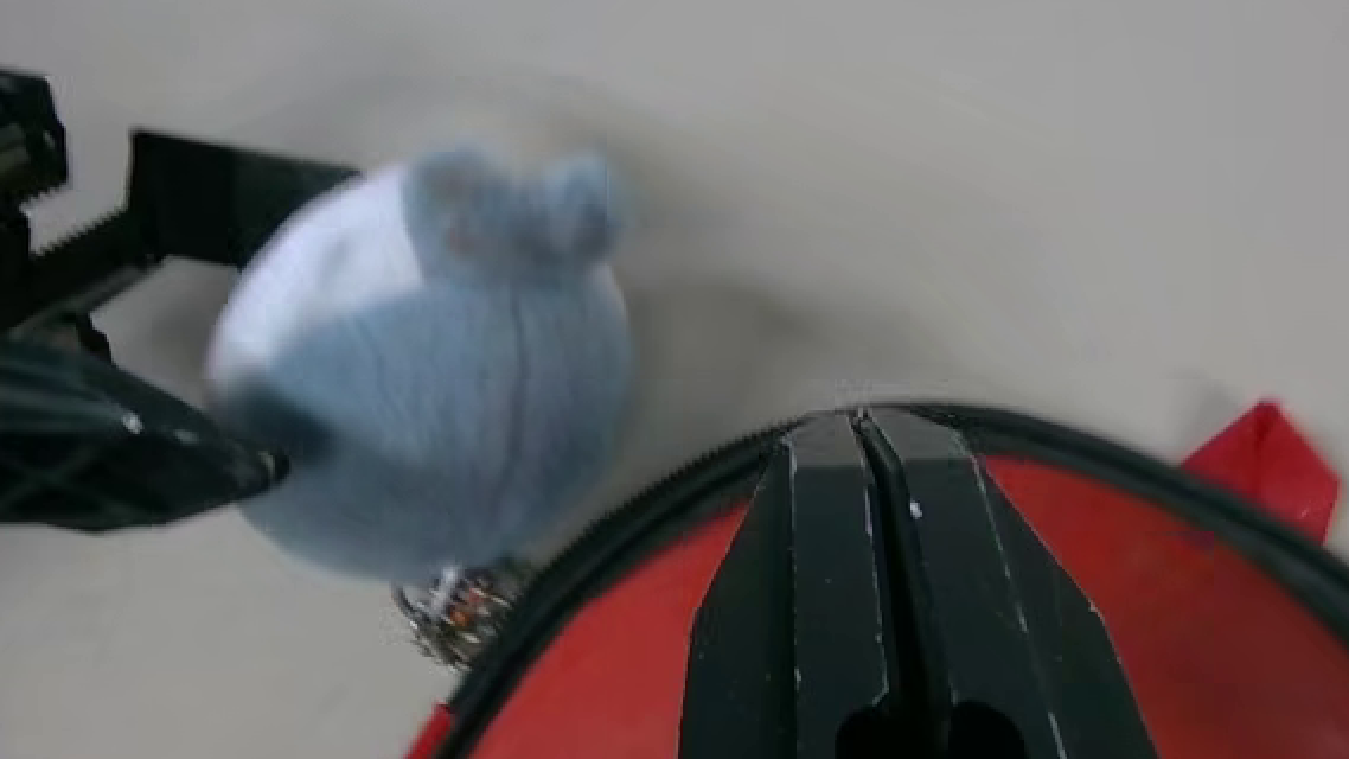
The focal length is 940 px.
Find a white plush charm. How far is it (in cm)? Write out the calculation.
Position in the image: (423, 342)
Edge pixels: (212, 388), (630, 349)
Apparent size = sqrt((630 - 212)^2 + (388 - 349)^2) = 420 px
True size: about 7.1 cm
Depth = focal length * true size / apparent size = 940 * 7.1 / 420 = 15.9 cm
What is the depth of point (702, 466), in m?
0.180
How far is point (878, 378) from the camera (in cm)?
20.0
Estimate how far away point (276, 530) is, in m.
0.159
